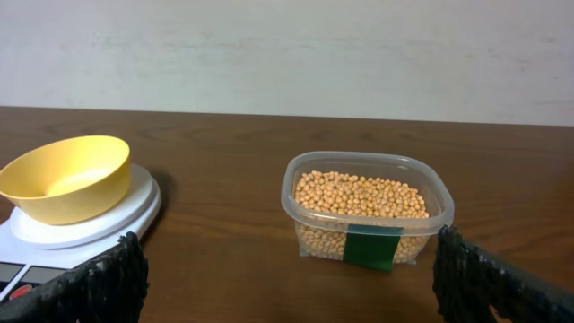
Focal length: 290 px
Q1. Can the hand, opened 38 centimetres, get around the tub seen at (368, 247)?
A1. Yes.

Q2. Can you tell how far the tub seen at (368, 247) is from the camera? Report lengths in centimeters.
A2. The depth is 26.9 centimetres.

